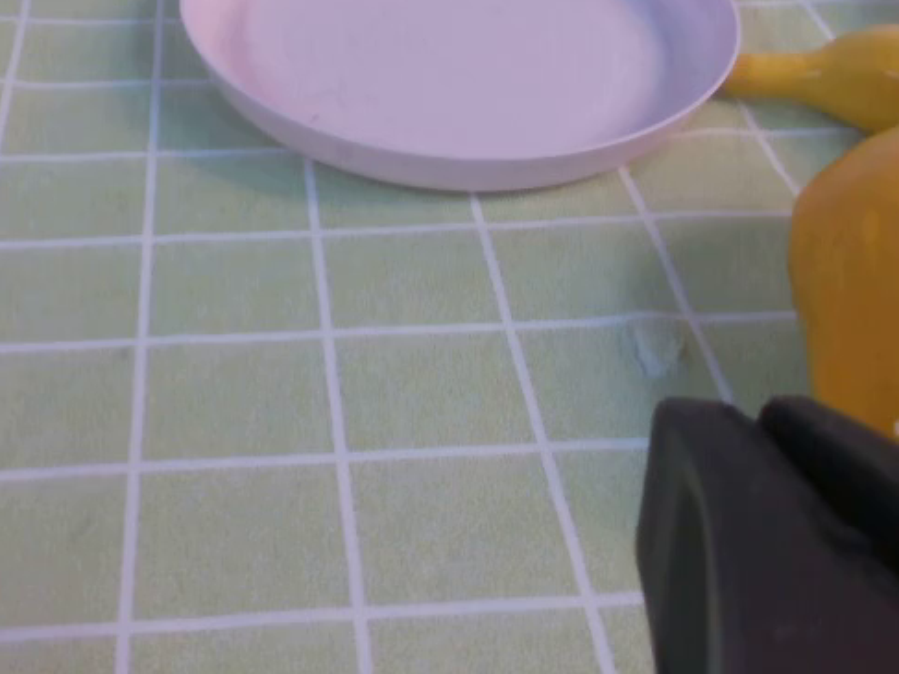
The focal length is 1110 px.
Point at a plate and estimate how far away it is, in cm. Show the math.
Position in the image: (453, 32)
Edges: (187, 33), (737, 33)
Size in pixels = 737 - 187 = 550 px
True size ≈ 18.1 cm
Distance from the camera = focal length * true size / size in pixels = 1110 * 18.1 / 550 = 36.5 cm
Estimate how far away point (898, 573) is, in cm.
7.8
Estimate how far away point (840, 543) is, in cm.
8.2
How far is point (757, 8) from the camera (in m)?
0.418
